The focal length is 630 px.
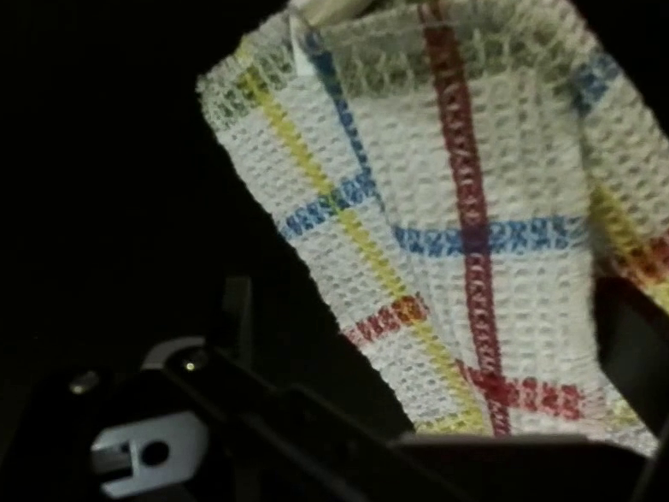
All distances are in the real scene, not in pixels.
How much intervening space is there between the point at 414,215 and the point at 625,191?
0.052m

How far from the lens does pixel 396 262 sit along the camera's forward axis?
0.650ft

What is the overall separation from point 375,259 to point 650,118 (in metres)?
0.086

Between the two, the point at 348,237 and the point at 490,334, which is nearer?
the point at 490,334

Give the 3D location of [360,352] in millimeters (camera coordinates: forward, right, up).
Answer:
(233, 9, -38)

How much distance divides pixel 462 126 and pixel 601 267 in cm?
5.6

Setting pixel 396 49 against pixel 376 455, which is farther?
pixel 396 49

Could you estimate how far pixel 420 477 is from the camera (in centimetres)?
7.9

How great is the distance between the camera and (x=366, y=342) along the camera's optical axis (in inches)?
8.51

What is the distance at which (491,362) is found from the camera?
0.602 ft

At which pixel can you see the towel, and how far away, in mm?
(525,156), 152 mm

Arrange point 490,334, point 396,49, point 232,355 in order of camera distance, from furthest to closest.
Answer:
point 490,334 > point 396,49 > point 232,355

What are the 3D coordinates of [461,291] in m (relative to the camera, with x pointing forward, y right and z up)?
(0.175, 0.035, -0.011)

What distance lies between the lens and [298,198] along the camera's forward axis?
0.204 meters

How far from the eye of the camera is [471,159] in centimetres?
15.6

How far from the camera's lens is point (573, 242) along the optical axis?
158 mm

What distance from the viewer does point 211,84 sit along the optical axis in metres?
0.202
